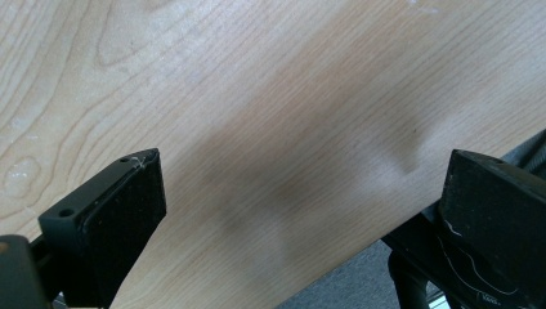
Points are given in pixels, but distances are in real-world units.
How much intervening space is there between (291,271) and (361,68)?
3.95 inches

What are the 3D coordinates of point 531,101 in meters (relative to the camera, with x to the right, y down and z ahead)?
(0.093, -0.019, 0.100)

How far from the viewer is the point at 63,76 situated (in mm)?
112

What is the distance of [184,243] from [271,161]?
64mm

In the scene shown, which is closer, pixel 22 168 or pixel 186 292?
pixel 22 168

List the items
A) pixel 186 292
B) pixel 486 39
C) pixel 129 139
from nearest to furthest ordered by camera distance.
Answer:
pixel 486 39 < pixel 129 139 < pixel 186 292

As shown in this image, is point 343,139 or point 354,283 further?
point 354,283

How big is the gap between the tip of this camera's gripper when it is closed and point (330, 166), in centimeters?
1.5

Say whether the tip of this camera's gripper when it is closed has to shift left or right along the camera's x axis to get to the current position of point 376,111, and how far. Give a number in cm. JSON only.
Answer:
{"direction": "right", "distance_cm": 3.0}

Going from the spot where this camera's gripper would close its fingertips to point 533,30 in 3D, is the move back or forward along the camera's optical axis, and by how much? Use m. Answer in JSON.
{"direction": "back", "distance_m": 0.019}

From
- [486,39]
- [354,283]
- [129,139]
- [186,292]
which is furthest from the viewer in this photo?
[354,283]

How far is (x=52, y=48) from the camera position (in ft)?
0.356

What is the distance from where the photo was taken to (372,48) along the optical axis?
0.098 m

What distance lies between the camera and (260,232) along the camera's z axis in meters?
0.133

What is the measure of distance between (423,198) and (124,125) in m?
0.131

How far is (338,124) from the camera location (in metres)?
0.110

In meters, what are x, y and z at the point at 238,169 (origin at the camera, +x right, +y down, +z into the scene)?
(-0.015, 0.006, 0.121)

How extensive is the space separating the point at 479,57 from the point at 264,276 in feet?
0.431

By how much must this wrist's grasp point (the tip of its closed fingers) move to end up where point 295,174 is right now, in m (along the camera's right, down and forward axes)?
(0.000, 0.006, 0.008)

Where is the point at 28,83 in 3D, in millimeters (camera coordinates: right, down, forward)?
(-101, -30, 115)

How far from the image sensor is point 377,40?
97mm

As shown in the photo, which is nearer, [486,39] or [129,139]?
[486,39]

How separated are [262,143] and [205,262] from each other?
0.073 metres

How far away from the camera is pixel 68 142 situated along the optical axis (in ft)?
0.405

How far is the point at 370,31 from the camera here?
3.79 inches

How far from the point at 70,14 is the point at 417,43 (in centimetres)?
12.7

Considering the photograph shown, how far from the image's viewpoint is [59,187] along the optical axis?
133mm
